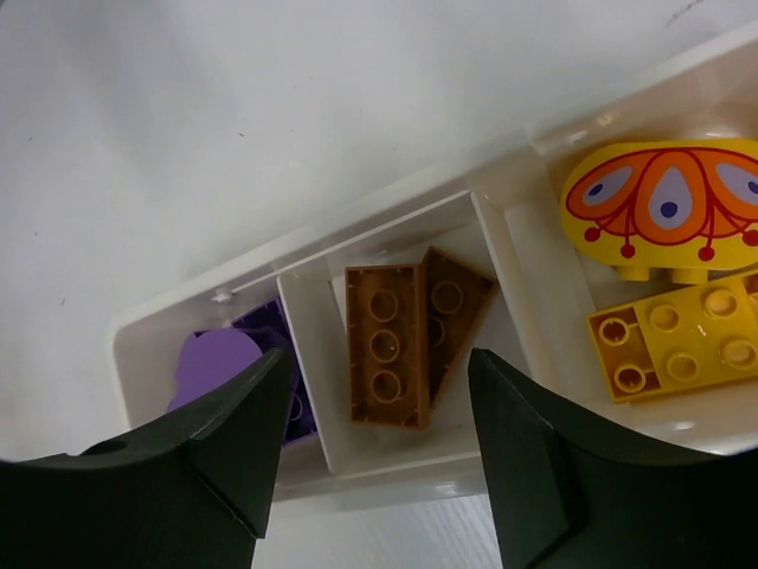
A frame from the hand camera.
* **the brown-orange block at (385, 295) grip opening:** 3.2 cm.
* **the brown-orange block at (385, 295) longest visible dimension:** 6.3 cm.
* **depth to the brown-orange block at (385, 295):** 18.7 cm.
